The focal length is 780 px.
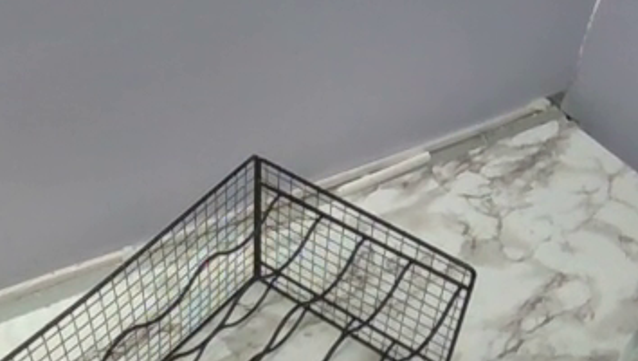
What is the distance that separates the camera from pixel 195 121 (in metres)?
0.71

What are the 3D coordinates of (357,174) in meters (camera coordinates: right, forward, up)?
(0.038, 0.859, 0.005)

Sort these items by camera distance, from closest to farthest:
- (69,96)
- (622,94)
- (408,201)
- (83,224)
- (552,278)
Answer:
1. (69,96)
2. (83,224)
3. (552,278)
4. (408,201)
5. (622,94)

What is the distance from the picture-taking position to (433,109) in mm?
886

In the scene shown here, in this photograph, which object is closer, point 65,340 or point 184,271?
point 65,340

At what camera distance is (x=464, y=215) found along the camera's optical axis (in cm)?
81.9

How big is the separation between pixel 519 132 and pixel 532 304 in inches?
10.07

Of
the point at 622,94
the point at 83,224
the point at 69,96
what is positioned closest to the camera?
the point at 69,96

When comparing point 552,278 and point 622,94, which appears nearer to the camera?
point 552,278

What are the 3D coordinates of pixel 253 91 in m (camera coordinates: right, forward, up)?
(-0.063, 0.727, 0.080)

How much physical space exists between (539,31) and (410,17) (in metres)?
0.20

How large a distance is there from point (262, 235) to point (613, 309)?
329 millimetres

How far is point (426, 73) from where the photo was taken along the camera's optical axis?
84.3 centimetres

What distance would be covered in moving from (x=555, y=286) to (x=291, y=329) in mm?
253

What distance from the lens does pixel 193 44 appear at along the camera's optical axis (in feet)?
2.17

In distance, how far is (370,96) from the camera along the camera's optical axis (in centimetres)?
81.6

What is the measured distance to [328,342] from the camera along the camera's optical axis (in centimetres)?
68.2

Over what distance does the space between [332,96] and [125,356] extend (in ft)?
1.06

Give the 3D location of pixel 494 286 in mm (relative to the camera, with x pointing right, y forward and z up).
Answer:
(160, 750, -100)

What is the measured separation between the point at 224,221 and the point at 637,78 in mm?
477

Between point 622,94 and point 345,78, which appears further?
point 622,94

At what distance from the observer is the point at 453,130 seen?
3.034 ft

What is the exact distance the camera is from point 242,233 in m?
0.78
